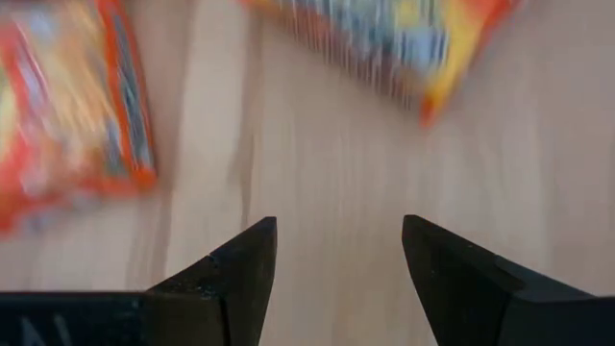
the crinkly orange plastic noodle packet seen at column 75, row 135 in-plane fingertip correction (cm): 13.1 left and 1.9 up
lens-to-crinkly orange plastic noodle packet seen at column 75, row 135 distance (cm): 15.9
